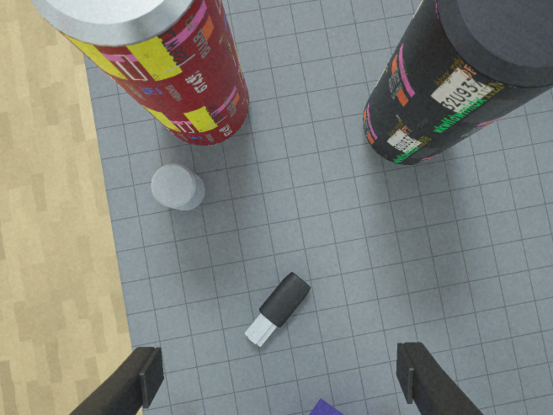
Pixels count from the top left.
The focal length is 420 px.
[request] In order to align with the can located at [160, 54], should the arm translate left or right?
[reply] left
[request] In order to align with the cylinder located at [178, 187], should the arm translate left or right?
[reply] left
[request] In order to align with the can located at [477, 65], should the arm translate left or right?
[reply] right
